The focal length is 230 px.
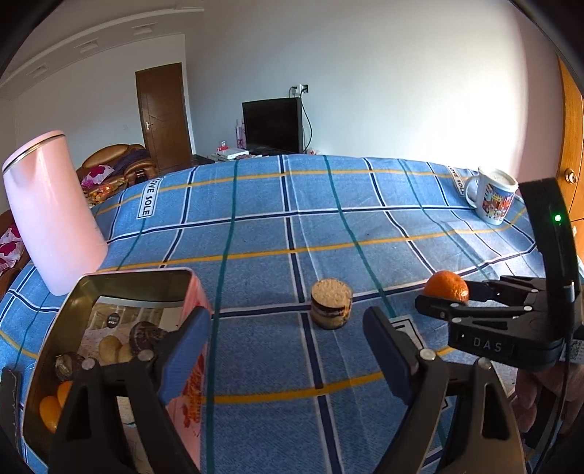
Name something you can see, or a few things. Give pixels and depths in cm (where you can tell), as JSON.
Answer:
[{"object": "printed mug", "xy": [495, 197]}, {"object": "round layered biscuit cake", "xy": [331, 305], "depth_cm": 15.8}, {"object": "pink kettle", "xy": [55, 212]}, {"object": "open pink tin", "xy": [190, 394], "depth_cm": 11.0}]

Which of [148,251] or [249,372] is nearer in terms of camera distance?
[249,372]

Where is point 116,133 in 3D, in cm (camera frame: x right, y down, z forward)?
(-285.7, -197.4, 258.3)

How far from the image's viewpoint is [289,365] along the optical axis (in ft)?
0.483

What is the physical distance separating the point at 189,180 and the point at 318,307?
0.987ft

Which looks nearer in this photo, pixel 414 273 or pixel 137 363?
pixel 137 363

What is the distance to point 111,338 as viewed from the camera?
0.439ft

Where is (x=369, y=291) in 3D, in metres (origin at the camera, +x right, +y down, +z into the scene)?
(0.081, 0.040, 0.201)

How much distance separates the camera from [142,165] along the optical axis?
246.5cm

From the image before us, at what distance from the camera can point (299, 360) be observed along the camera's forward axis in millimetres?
150

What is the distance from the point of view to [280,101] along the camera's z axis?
137.8cm

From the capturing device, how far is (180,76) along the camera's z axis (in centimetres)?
281.8

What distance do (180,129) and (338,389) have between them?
4513 mm

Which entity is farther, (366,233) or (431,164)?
(431,164)

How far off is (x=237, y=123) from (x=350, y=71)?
143.8 cm

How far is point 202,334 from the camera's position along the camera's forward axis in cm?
9.7

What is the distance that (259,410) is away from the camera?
119 millimetres

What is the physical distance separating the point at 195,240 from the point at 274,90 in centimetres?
190.5
